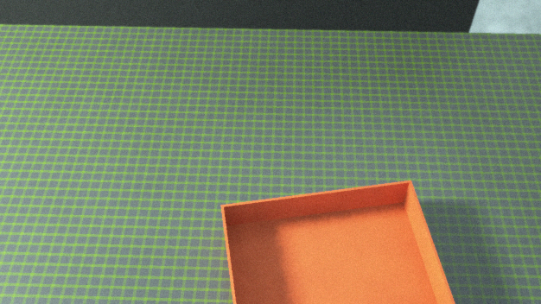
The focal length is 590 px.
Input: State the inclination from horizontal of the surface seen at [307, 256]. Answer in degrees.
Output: 0
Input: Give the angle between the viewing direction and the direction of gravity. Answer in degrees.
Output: 39
